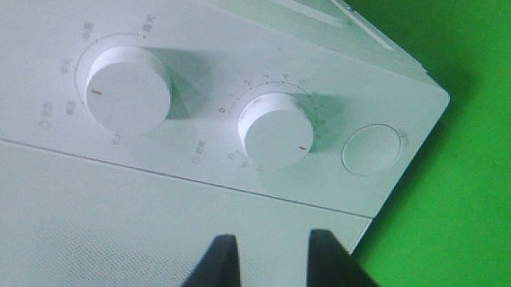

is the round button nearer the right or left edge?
right

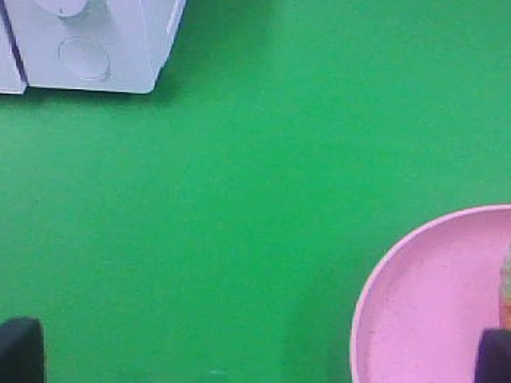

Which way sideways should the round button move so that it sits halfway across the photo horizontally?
right

